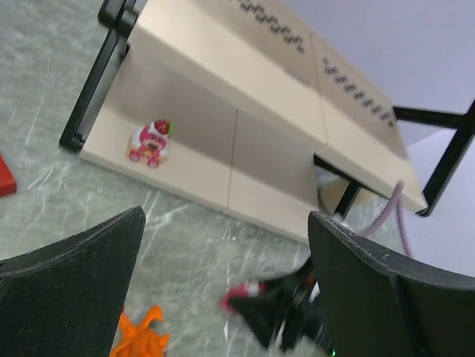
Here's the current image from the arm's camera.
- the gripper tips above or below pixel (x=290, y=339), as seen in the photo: above
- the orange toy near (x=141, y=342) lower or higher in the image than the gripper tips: lower
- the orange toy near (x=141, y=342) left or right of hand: left
